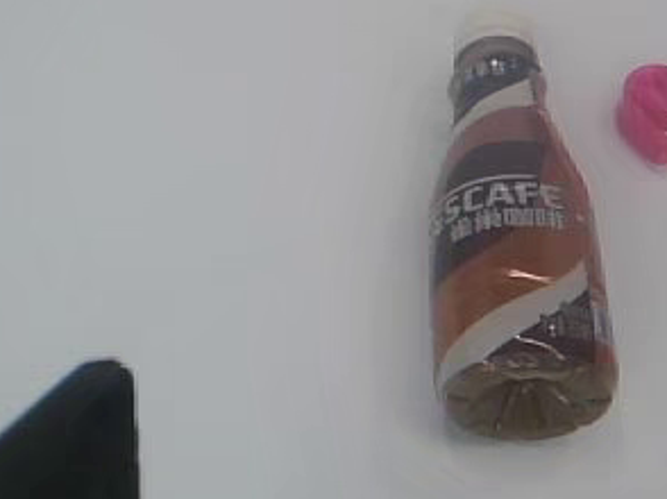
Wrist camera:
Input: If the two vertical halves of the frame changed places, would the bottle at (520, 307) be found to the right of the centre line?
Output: no
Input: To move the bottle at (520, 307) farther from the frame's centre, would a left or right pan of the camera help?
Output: left
